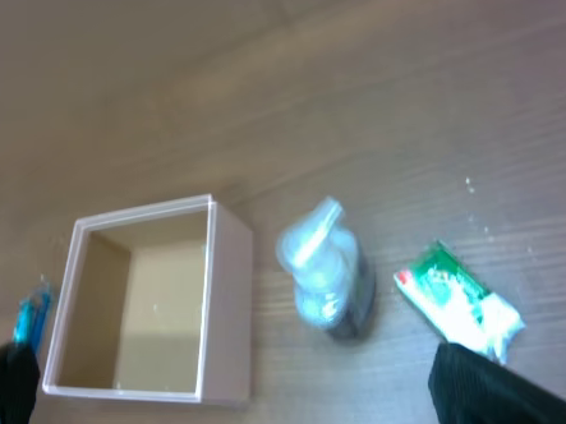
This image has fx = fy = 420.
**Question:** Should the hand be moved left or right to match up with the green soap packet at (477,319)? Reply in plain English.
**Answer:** Right for the green soap packet at (477,319).

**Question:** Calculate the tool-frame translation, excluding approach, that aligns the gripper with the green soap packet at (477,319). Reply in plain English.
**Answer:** Shift 0.201 m right and 0.145 m down.

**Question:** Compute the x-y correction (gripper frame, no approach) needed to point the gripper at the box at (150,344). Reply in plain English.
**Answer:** Move the gripper 0.096 m left and 0.282 m down.

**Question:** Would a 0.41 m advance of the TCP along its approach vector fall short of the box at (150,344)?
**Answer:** No

